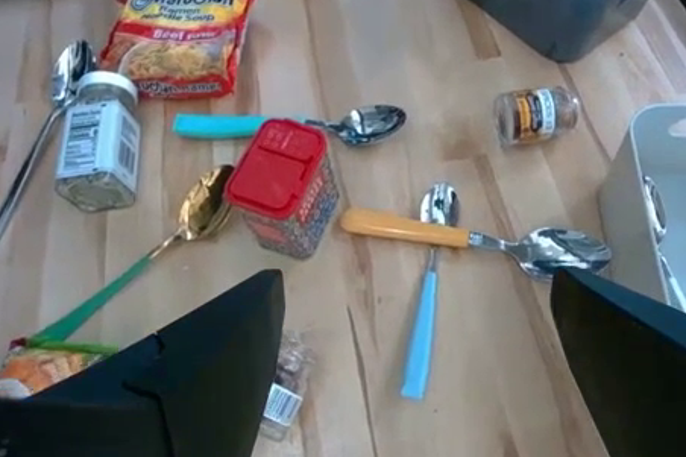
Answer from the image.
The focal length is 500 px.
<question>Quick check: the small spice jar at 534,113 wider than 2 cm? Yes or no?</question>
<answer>Yes.</answer>
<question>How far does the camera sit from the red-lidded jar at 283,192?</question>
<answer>~30.1 cm.</answer>
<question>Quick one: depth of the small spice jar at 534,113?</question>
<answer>~37.0 cm.</answer>
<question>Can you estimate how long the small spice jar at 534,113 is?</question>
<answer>~6.1 cm.</answer>
